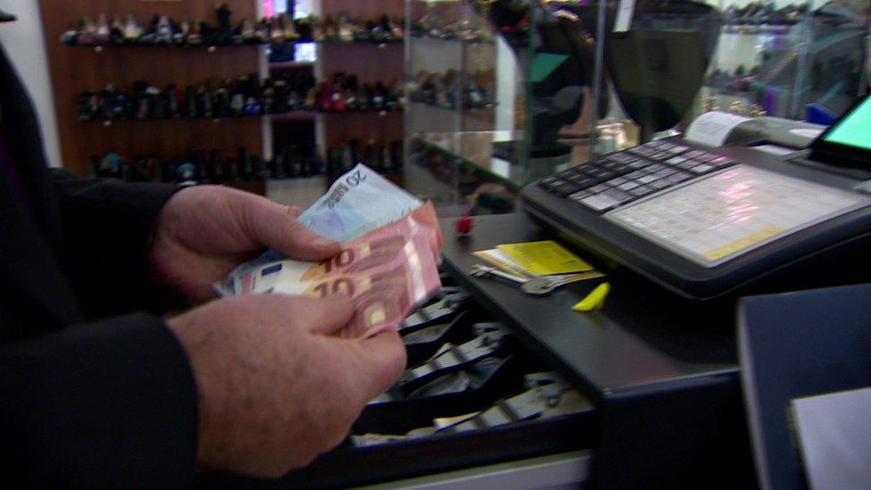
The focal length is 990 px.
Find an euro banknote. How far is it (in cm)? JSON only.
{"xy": [363, 273], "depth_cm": 57.5}
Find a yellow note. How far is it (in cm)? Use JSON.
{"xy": [544, 258], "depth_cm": 68.6}
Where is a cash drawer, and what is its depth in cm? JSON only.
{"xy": [597, 356], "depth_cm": 53.8}
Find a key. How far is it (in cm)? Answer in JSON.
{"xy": [523, 282], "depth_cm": 64.0}
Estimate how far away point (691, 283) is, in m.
0.55
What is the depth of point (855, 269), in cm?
56.9
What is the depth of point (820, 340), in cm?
51.9
